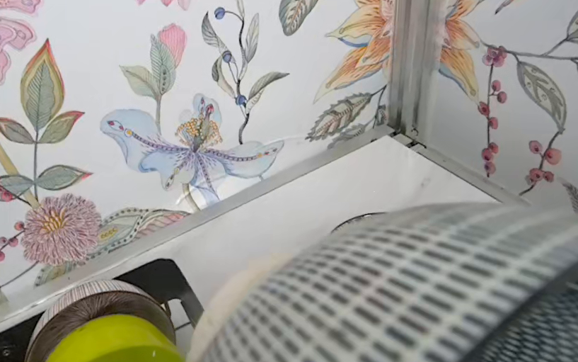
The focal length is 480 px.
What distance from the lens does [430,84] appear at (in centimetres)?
66.9

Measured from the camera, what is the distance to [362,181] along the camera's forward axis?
0.585 metres

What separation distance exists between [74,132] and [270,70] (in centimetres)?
23.8

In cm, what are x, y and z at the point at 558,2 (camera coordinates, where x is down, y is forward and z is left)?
(-15.6, 51.1, -23.8)

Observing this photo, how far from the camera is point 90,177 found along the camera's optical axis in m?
0.494

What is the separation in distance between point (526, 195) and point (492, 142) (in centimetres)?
6.4

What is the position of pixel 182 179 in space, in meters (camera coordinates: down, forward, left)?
(-0.002, 0.569, 0.132)

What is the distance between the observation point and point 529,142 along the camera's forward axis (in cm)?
59.3

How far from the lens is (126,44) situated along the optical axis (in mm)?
452

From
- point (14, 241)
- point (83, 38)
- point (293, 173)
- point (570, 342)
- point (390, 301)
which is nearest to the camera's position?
point (390, 301)

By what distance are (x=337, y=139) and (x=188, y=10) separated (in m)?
0.284

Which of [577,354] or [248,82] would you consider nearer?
[577,354]

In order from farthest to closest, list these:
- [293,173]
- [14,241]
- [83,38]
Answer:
[293,173] > [14,241] > [83,38]

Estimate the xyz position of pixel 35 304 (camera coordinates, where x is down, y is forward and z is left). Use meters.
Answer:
(0.125, 0.470, 0.273)

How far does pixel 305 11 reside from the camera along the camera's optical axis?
55.7 centimetres

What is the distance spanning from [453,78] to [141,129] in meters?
0.381

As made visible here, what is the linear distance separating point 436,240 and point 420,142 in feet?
2.169

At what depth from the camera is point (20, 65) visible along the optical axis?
39.9cm

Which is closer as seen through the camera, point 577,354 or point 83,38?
point 577,354

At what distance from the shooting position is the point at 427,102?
2.242 feet

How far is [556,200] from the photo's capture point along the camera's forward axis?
1.947ft

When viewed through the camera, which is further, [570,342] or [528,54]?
[528,54]

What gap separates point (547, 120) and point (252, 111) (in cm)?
30.3
